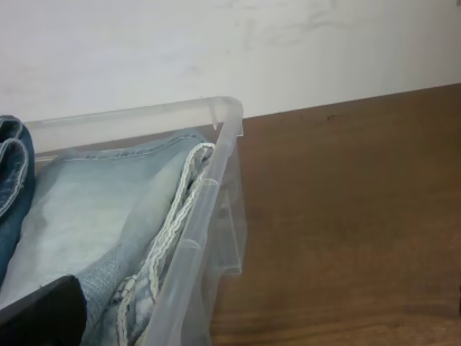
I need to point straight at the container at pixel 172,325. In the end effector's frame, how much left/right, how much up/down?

The gripper should go 32 mm left and 41 mm down.

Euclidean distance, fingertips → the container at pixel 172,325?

Around 58 mm, I'd say.

